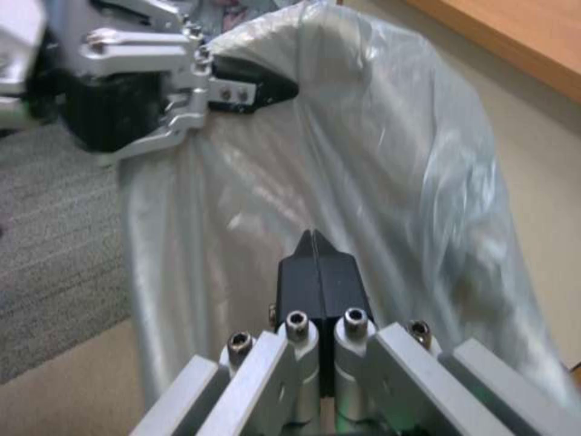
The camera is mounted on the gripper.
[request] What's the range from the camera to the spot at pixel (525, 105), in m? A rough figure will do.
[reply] 0.25m
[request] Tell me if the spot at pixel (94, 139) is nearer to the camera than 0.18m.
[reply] yes
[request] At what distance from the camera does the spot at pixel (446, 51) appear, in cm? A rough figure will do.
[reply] 29cm
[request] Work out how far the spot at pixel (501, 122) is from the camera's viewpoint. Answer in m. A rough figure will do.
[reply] 0.26m
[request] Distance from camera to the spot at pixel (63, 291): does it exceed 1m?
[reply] no
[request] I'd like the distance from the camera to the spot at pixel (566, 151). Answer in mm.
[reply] 231mm
